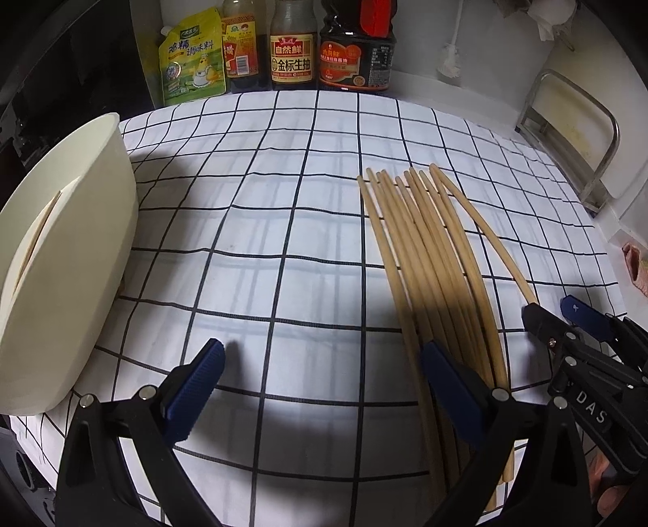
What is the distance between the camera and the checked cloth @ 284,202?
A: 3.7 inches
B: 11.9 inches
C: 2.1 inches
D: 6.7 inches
D
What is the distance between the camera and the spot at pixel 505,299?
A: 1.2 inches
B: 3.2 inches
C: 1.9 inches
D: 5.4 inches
D
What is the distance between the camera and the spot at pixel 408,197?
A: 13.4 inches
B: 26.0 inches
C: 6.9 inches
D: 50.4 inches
C
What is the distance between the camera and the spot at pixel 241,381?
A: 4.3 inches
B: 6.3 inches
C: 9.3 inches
A
